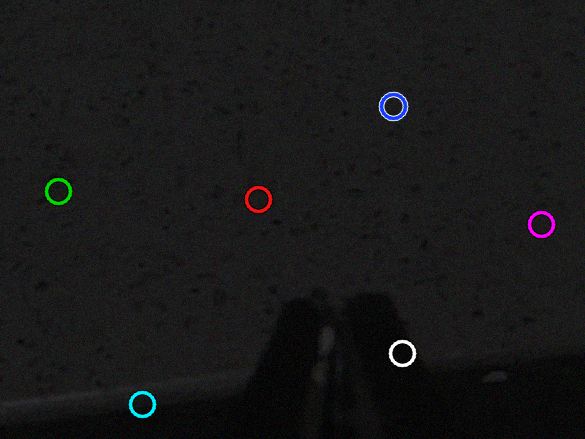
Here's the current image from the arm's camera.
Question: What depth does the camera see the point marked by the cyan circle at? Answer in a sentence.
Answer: From where the picture was taken, the point marked by the cyan circle is about 0.168 meters away.

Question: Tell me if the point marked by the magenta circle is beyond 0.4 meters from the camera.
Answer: no

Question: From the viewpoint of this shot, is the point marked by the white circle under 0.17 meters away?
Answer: yes

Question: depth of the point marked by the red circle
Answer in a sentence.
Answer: In this image, the depth of the point marked by the red circle is roughly 0.197 meters.

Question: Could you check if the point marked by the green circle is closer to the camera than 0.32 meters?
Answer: yes

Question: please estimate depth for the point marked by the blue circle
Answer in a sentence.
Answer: The depth of the point marked by the blue circle is 0.212 meters.

